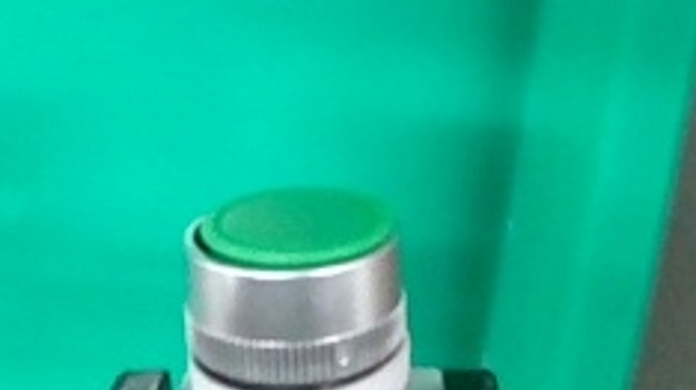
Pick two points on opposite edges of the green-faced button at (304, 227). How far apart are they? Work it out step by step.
Real size ≈ 2.4 cm
Edges: (200, 236), (390, 220)
Apparent size = √((390 - 200)² + (236 - 220)²) = 191 px
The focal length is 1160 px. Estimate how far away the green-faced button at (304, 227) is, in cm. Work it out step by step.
Depth = focal length · real size / apparent size = 1160 · 2.4 / 191 = 14.6 cm
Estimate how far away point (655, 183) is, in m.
0.213
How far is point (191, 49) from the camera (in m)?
0.235
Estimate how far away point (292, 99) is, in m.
0.237
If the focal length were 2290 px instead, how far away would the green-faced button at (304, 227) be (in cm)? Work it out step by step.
Depth = focal length · real size / apparent size = 2290 · 2.4 / 191 = 28.8 cm
